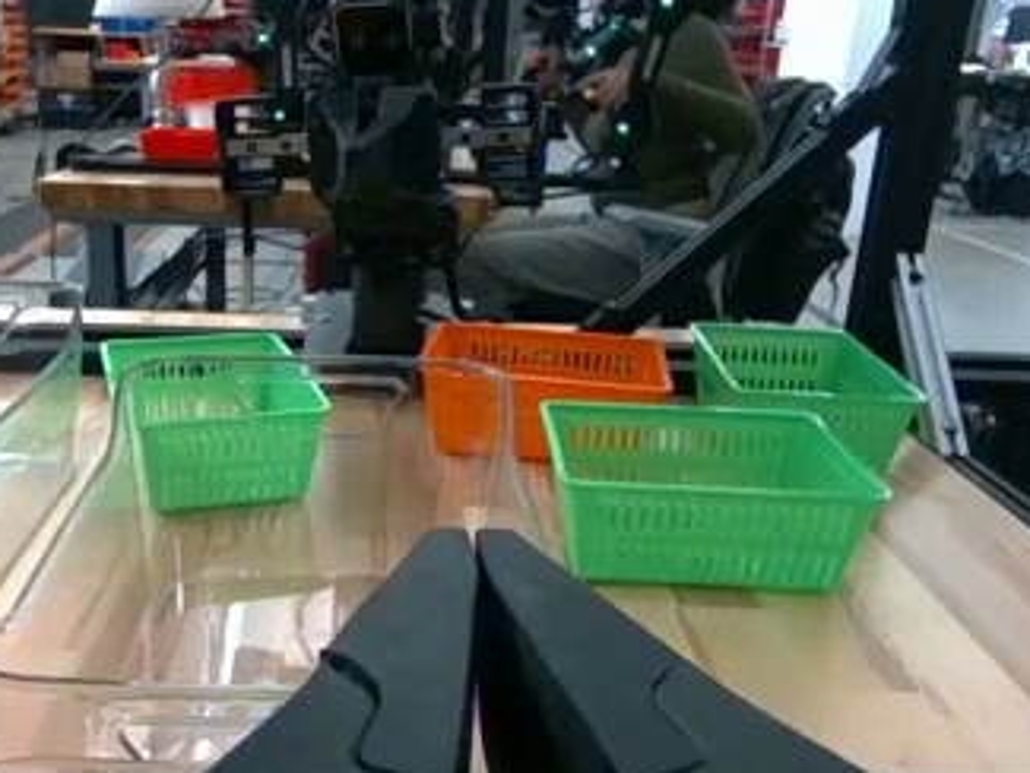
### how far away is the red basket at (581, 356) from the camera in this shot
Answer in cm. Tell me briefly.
The distance from the camera to the red basket at (581, 356) is 70.7 cm.

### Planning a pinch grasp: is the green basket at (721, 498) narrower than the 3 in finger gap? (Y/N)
N

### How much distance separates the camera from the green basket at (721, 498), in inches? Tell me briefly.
In this image, the depth of the green basket at (721, 498) is roughly 19.1 in.

